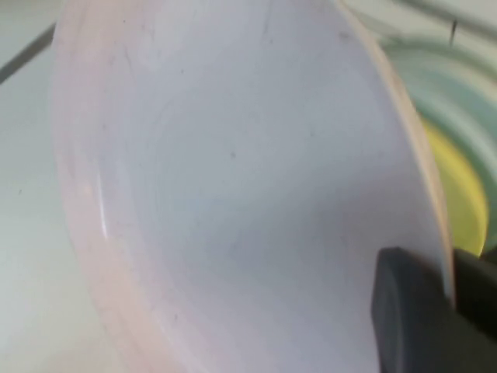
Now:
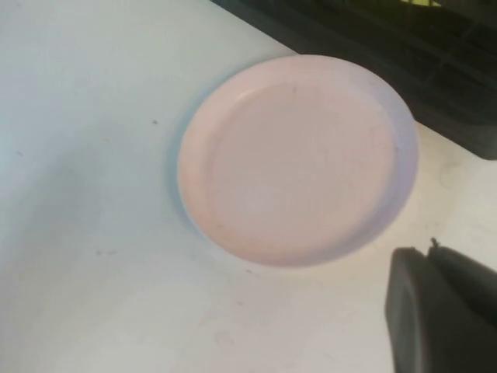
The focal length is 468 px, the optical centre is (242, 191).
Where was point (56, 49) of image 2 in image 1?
[53, 241]
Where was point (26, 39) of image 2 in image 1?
[28, 225]
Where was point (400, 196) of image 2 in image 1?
out of view
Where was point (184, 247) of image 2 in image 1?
out of view
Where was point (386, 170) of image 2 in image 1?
out of view
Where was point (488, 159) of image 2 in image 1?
out of view
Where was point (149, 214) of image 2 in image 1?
out of view
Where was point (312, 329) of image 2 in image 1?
out of view
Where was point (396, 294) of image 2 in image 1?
on the gripper
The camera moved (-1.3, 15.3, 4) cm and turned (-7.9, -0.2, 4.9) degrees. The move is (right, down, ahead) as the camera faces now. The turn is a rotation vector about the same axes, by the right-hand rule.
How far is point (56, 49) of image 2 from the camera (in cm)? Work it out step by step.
Match in image 1: (53, 241)
Lens distortion: small
Without the rotation = (53, 241) rotated by (7.9, 0.2, -4.9) degrees = (58, 192)
Parallax in y = 192 - 49 = 143 px
Pixels from centre = 192 - 191 = 1 px
Depth = (focal length · move down - pixels from centre · move ahead) / parallax = (468 · 15.3 - 1 · 4) / 143 = (7160.4 - 4) / 143 = 7156.4 / 143 = 50.0 cm
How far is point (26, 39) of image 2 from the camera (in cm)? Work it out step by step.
Match in image 1: (28, 225)
Lens distortion: small
Without the rotation = (28, 225) rotated by (7.9, 0.2, -4.9) degrees = (32, 178)
Parallax in y = 178 - 39 = 139 px
Pixels from centre = 178 - 191 = -13 px
Depth = (focal length · move down - pixels from centre · move ahead) / parallax = (468 · 15.3 - (-13) · 4) / 139 = (7160.4 - (-52)) / 139 = 7212.4 / 139 = 51.9 cm
